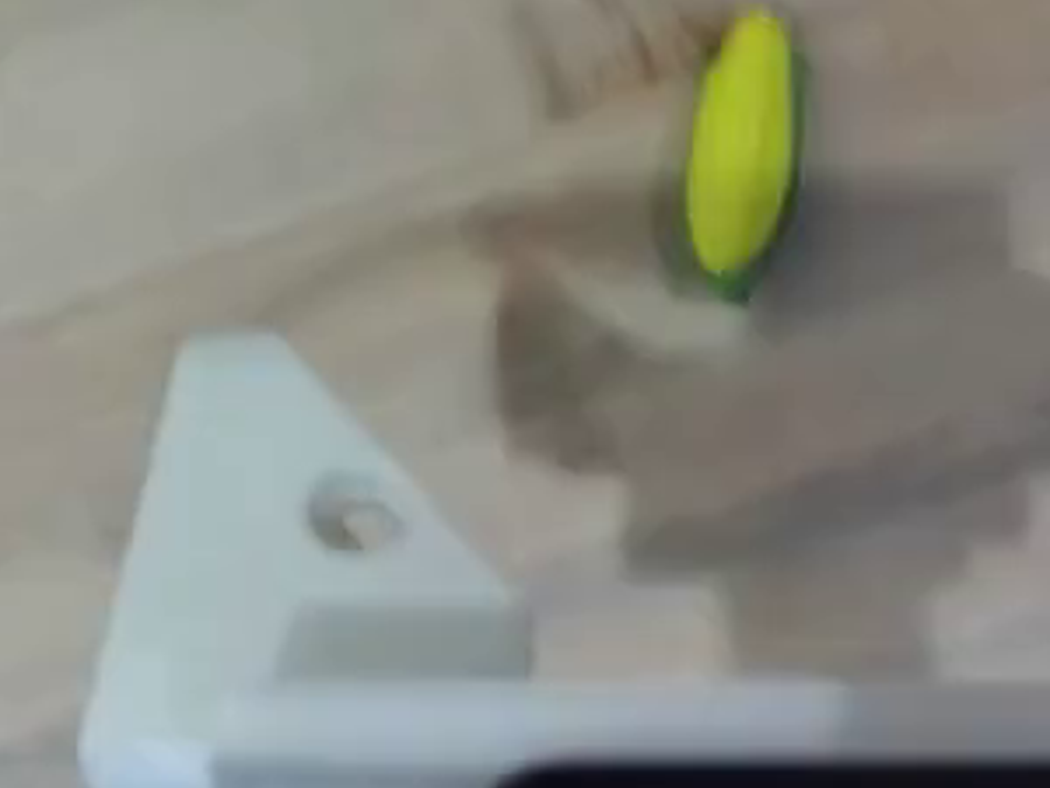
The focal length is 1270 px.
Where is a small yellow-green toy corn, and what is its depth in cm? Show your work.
Position in the image: (740, 194)
Edge pixels: (722, 294), (769, 11)
Span in the image = sqrt((769 - 722)^2 + (294 - 11)^2) = 287 px
Actual span ≈ 9.5 cm
Distance from the camera = focal length * actual span / span in the image = 1270 * 9.5 / 287 = 42.0 cm
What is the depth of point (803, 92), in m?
0.45
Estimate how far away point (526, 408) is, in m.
0.44
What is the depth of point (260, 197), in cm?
46.5
